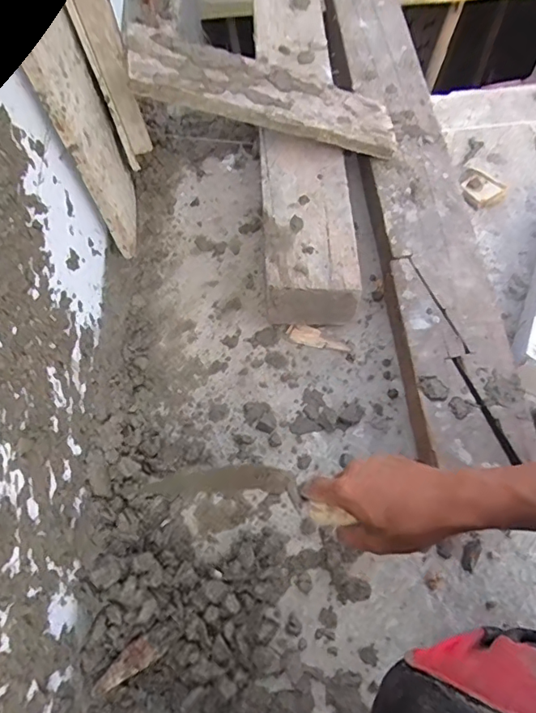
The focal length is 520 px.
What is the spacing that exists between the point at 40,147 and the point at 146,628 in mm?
535

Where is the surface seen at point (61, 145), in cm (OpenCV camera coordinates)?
(-24.4, -24.9, 60.8)

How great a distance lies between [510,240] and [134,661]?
0.767 meters

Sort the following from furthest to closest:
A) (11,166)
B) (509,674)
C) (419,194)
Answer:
(419,194)
(11,166)
(509,674)

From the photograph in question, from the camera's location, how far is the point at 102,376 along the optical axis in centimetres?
67.8

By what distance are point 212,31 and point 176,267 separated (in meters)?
2.247

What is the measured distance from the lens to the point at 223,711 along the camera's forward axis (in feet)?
1.754

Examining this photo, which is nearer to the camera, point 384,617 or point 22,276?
point 22,276

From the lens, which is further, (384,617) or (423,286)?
(423,286)

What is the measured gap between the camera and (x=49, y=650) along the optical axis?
1.559 ft

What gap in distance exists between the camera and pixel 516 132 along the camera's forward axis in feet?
3.018

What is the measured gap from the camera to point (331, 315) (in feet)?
2.322

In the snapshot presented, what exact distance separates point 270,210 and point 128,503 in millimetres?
430

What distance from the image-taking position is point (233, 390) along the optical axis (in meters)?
0.706

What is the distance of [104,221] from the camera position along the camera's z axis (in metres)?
0.739

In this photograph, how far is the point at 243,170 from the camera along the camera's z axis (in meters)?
0.896

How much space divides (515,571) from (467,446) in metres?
0.157

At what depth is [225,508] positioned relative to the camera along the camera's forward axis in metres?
0.632

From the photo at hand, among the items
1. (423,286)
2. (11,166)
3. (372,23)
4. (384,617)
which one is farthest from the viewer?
(372,23)

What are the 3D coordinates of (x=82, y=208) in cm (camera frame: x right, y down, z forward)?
(-24.3, -19.3, 67.5)

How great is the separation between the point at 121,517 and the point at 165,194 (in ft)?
1.748

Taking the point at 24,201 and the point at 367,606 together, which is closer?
the point at 24,201

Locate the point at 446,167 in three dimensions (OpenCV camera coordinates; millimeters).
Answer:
(265, -281, 766)
